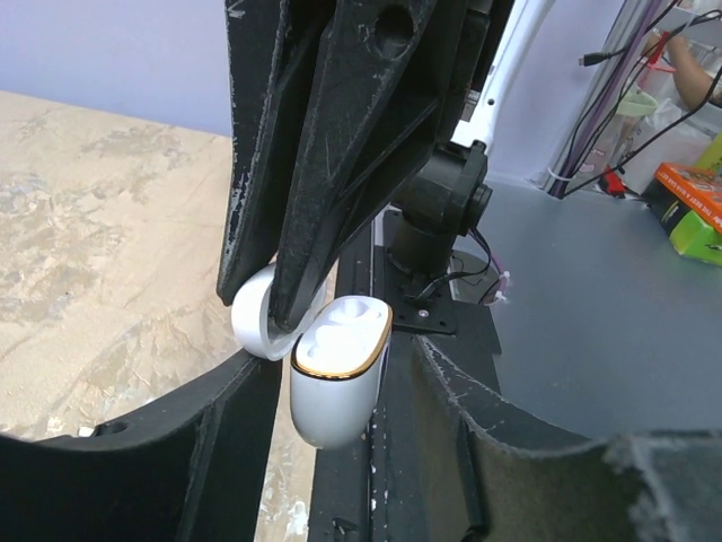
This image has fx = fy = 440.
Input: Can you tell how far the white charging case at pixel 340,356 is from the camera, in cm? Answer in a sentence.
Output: From the viewpoint of this photo, the white charging case at pixel 340,356 is 11.6 cm away.
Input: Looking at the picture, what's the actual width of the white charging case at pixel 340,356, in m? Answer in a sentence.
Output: The width across the white charging case at pixel 340,356 works out to 0.025 m.
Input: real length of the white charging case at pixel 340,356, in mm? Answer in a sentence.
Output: Measured along its longest side, the white charging case at pixel 340,356 is about 47 mm.
